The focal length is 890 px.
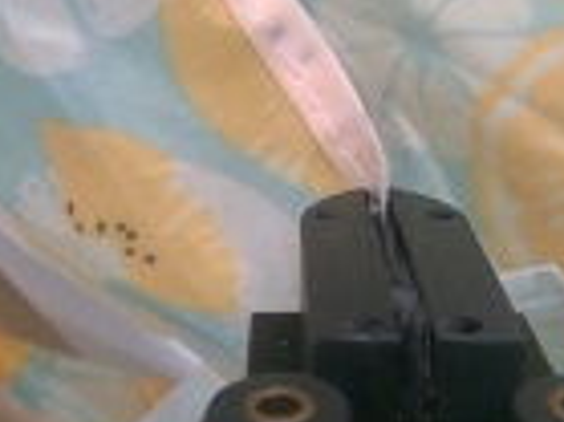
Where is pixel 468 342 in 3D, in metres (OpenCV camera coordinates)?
(0.016, 0.011, 0.076)

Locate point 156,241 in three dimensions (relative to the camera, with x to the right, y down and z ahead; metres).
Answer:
(-0.018, 0.004, 0.128)

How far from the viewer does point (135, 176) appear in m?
0.129

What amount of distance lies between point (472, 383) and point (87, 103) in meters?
0.078

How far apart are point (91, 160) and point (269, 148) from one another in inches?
1.05

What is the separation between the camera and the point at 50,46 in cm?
13.2

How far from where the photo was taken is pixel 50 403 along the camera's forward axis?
6.66 inches

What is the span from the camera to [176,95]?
13.0cm

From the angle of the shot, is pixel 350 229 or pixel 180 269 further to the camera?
pixel 180 269

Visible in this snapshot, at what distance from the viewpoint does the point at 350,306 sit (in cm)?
8.2

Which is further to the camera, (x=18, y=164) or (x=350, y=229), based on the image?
(x=18, y=164)

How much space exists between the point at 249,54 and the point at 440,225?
0.134ft

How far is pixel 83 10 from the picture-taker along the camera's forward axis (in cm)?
13.2

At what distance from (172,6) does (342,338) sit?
0.231 ft

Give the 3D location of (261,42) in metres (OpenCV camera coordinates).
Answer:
(-0.003, -0.024, 0.126)

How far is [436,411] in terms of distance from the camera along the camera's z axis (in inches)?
2.99

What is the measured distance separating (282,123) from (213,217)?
0.65 inches

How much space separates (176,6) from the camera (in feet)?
0.423

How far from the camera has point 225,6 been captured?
0.417 feet

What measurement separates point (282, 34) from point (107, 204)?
0.116 ft
